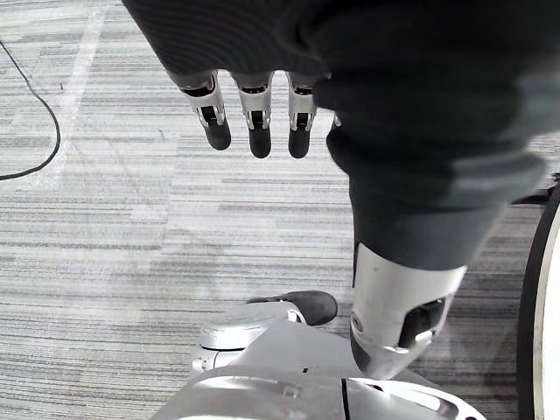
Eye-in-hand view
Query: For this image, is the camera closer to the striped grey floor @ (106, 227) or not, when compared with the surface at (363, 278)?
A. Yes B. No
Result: B
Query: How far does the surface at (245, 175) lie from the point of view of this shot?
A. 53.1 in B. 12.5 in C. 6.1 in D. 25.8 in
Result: D
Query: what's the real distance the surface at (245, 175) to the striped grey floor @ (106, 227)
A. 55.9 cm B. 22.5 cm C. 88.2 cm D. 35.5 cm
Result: D
